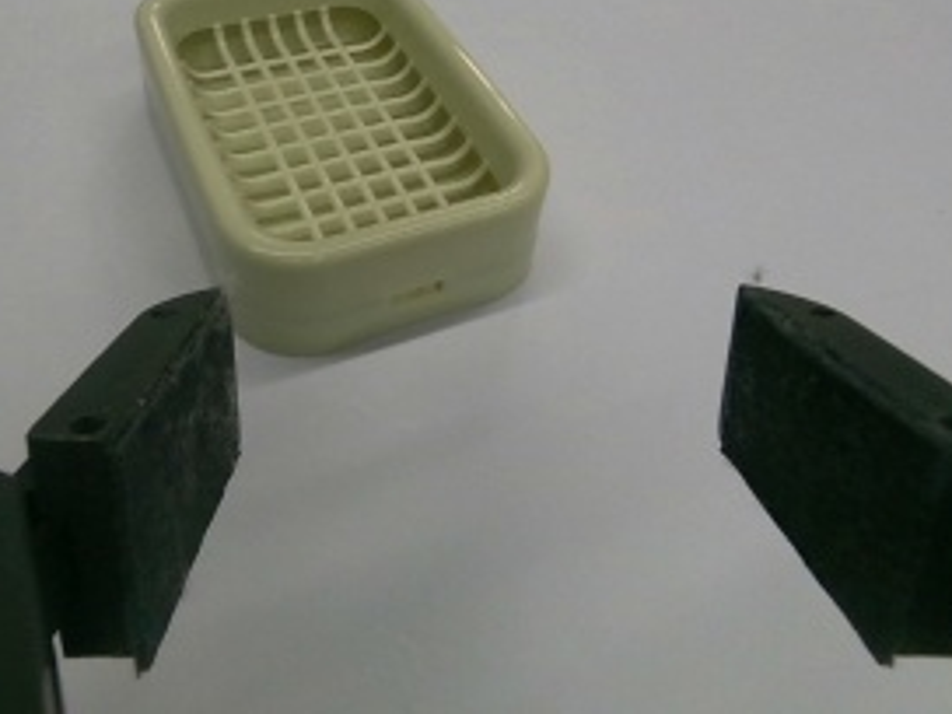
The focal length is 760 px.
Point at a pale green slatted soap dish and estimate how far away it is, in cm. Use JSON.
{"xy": [358, 159], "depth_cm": 20.8}
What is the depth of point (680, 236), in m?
0.225
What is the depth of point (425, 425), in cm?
17.8
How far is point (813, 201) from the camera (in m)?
0.240
